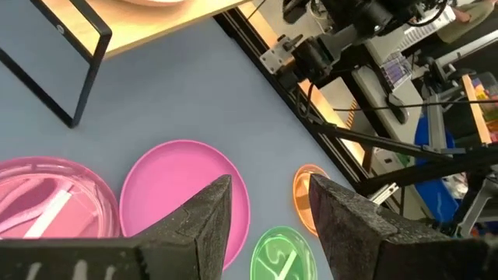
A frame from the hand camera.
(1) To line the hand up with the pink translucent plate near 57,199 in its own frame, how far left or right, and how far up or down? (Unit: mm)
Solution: 225 millimetres left; 99 millimetres down
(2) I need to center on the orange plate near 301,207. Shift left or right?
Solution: right
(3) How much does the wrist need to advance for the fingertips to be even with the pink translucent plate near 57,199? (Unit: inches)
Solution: 5.6 inches
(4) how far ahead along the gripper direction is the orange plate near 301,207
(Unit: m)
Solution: 0.347 metres
